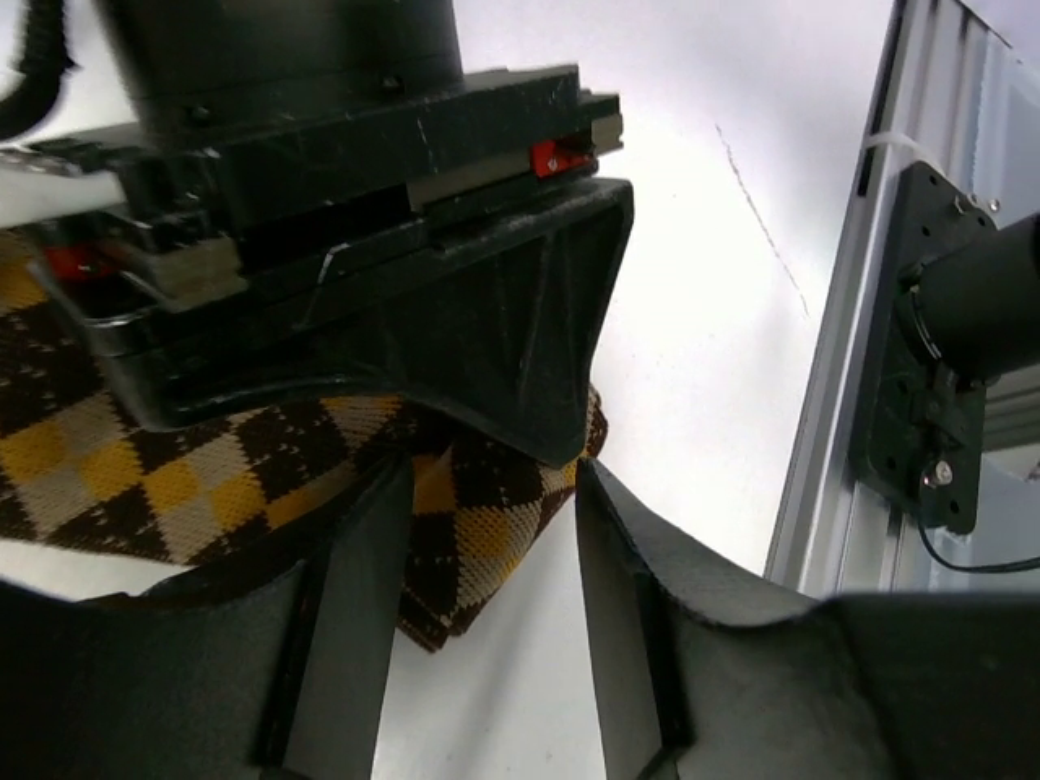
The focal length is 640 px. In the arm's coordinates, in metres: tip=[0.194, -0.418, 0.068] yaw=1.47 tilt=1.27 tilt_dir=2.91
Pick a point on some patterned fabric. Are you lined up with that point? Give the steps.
Patterned fabric: at (91, 483)
Spot straight below the gripper: (466, 485)
Error right in the image ~ -0.089 m
Error up in the image ~ -0.003 m
Image right, in the arm's axes = (cos(yaw), sin(yaw)) = (cos(1.47), sin(1.47)) = (0.101, 0.995)
Image up, in the arm's axes = (-sin(yaw), cos(yaw)) = (-0.995, 0.101)
Move = error right * image right + error up * image up = -0.089 * (0.101, 0.995) + (-0.003) * (-0.995, 0.101) = (-0.006, -0.089) m
Target = tip + move = (0.194, -0.418) + (-0.006, -0.089) = (0.188, -0.507) m
Distance to move = sqrt((-0.006)**2 + (-0.089)**2) = 0.089 m
Lined up (within 0.02 m)? 0.089 >= 0.02, so no
